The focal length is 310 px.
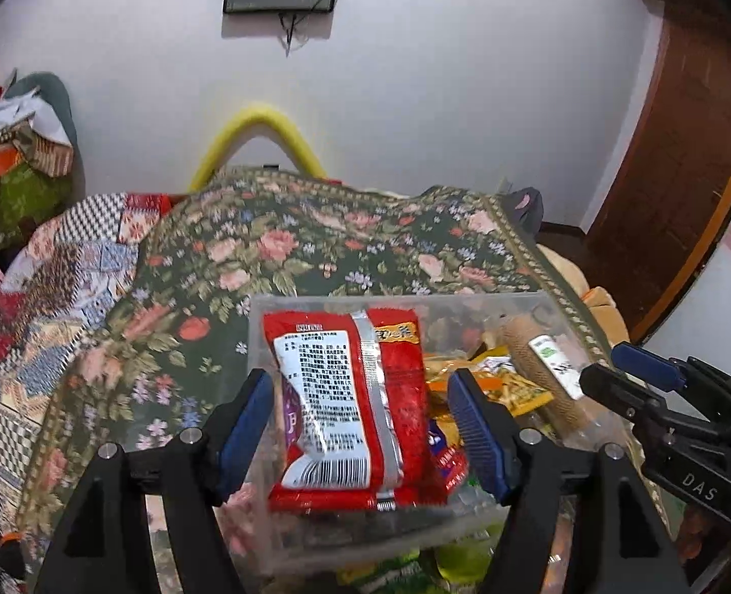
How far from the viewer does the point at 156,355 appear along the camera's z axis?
0.221 meters

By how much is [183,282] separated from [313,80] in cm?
106.8

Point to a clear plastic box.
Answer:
[391,301]

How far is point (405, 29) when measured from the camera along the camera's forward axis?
87.3cm

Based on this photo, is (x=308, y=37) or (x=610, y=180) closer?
(x=308, y=37)

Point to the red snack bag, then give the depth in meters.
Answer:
(346, 406), 0.140 meters

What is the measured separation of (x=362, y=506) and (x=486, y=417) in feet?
0.270

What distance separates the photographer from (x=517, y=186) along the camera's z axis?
154.1cm

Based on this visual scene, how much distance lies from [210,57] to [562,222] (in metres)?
2.235

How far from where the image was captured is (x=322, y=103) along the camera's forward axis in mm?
1063

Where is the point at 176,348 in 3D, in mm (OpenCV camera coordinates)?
(-162, 45, 229)

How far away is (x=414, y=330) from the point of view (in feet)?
0.597

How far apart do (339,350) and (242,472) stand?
0.301ft

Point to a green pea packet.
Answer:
(402, 584)

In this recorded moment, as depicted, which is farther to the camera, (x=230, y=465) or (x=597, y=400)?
(x=597, y=400)

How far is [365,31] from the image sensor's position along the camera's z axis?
0.864 metres

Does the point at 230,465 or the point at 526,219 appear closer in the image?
the point at 230,465

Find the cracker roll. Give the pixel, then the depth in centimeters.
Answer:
[544, 374], 19.1 centimeters

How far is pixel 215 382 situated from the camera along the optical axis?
0.217m

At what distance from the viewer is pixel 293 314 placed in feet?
0.568

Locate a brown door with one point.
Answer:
(675,179)

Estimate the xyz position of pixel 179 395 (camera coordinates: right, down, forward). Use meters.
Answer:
(-0.145, 0.077, 0.203)
